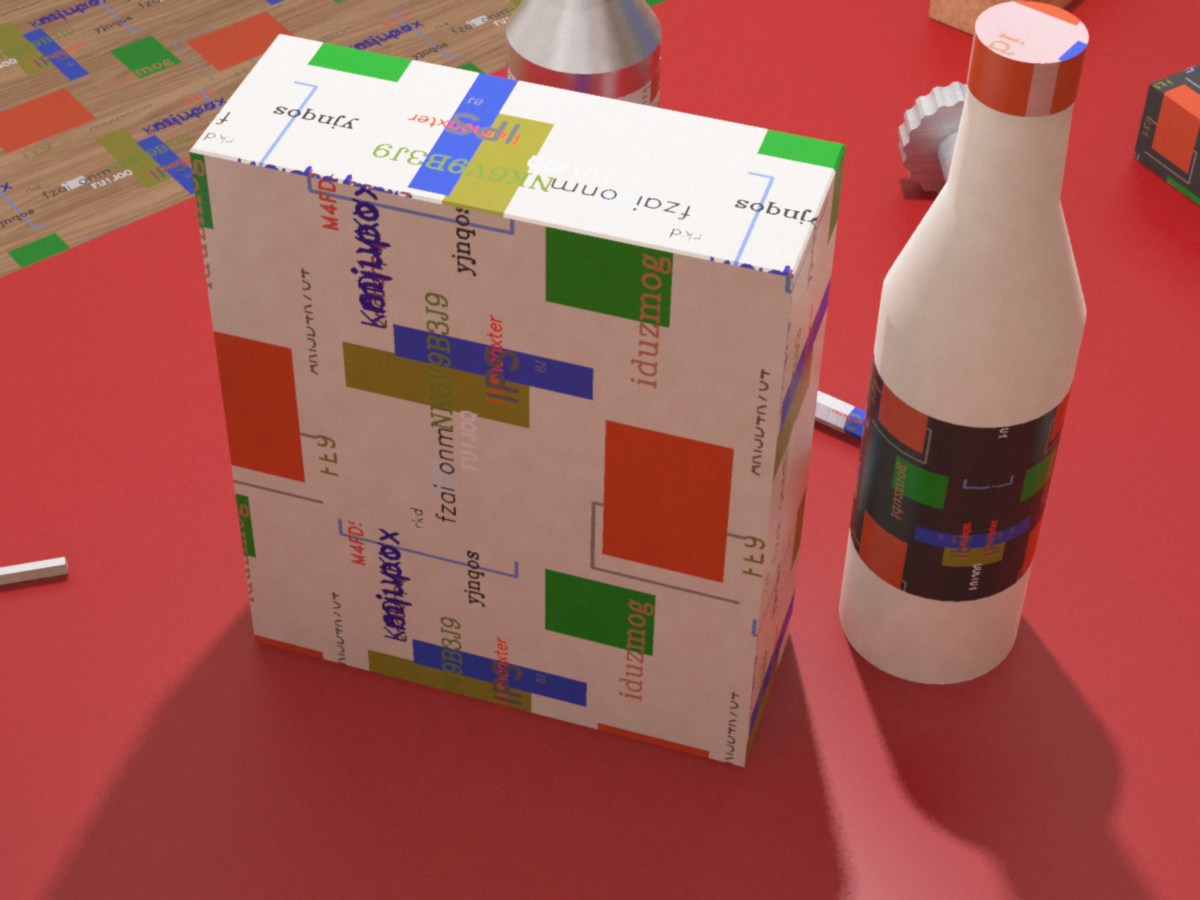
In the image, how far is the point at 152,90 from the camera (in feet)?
7.08

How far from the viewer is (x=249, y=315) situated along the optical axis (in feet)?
2.07

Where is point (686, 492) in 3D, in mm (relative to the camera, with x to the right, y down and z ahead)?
(24, 12, 625)

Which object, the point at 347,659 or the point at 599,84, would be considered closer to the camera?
the point at 347,659

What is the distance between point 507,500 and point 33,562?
19.5 cm

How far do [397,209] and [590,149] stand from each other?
0.06m

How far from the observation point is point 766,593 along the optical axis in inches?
25.75

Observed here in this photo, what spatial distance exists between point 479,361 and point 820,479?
0.21 m

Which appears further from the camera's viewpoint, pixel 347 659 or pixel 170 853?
pixel 347 659

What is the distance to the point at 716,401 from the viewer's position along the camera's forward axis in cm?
59.8

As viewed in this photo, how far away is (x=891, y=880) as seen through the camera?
0.67m

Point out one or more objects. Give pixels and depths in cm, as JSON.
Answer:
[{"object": "box", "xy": [518, 384], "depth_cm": 61.7}]

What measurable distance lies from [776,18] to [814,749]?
42.7cm

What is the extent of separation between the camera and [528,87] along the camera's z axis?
2.033ft

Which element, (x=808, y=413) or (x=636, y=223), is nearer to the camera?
(x=636, y=223)

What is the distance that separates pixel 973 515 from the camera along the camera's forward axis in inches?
26.43

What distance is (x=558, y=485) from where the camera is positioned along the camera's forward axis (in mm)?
639

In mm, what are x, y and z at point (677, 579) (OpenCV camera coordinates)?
(23, 38, 650)
